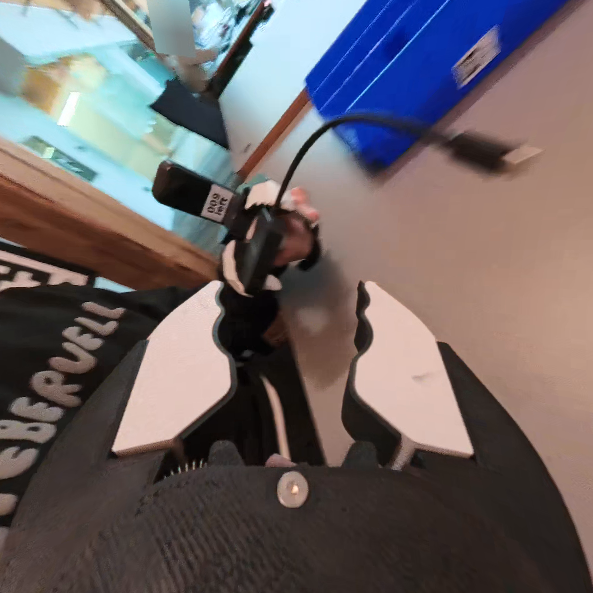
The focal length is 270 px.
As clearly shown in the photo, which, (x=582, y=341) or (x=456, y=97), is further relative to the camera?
(x=456, y=97)

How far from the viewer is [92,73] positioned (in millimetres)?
4774

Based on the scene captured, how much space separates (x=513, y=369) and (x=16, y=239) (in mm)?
1005

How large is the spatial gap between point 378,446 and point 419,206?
0.307 meters

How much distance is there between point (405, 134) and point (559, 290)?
10.04 inches

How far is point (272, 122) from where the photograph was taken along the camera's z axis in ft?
2.379

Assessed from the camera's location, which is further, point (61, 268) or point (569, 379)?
point (61, 268)

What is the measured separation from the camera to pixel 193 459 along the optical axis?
66mm

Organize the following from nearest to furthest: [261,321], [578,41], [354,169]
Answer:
[578,41]
[354,169]
[261,321]

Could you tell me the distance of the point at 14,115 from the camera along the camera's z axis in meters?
3.627

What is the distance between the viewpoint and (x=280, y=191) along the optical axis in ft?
0.735

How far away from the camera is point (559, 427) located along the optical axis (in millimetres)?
170

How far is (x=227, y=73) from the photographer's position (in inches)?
102.85

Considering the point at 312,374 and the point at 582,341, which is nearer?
the point at 582,341

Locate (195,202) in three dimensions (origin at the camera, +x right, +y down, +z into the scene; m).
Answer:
(-0.114, -0.105, 0.307)

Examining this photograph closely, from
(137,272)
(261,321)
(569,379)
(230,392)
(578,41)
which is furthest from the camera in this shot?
(137,272)

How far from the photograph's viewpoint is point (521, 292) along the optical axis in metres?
0.214

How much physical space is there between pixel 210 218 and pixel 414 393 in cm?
31.4

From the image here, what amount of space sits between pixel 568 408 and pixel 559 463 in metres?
0.033

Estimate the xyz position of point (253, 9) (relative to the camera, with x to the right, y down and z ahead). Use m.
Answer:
(-0.358, -2.360, 2.270)

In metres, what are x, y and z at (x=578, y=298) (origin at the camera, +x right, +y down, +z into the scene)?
(0.193, 0.001, 0.190)

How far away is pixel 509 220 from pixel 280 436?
13.90 inches

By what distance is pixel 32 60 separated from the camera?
375.9 centimetres
